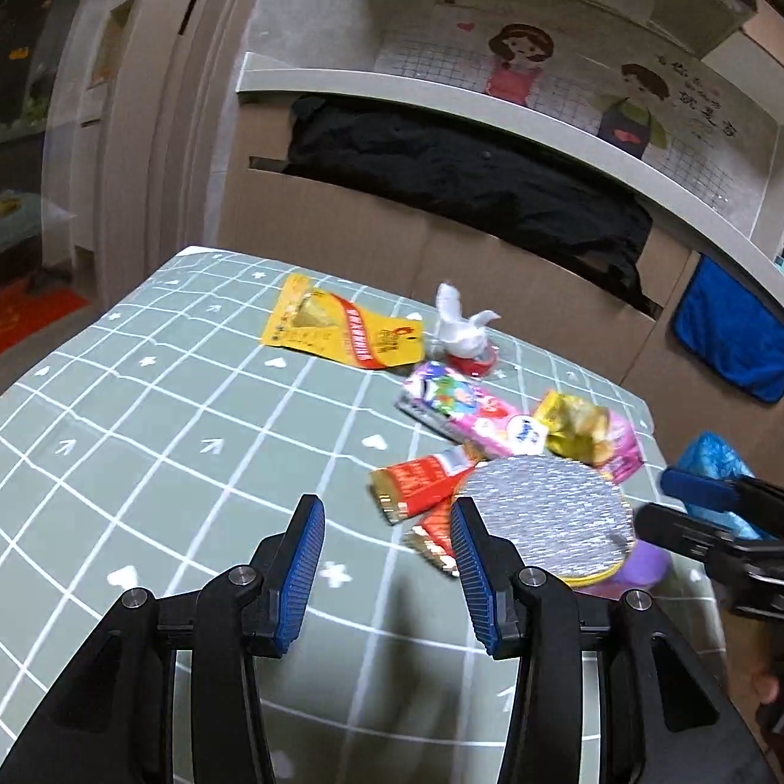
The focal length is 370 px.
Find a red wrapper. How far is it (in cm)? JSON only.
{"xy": [420, 489], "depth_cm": 20.6}
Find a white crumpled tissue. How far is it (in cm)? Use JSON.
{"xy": [462, 332], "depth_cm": 30.5}
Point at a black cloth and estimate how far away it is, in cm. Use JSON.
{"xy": [474, 169], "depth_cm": 50.6}
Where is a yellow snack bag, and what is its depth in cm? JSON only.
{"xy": [342, 329], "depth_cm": 34.0}
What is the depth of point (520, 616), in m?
0.067
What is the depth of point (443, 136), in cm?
49.7
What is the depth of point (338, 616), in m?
0.150
